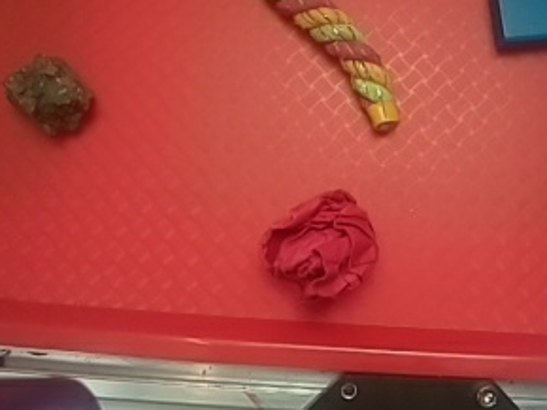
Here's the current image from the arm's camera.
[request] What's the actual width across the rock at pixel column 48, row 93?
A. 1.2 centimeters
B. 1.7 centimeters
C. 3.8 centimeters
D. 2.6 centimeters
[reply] C
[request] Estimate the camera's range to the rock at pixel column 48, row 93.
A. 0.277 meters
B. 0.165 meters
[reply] A
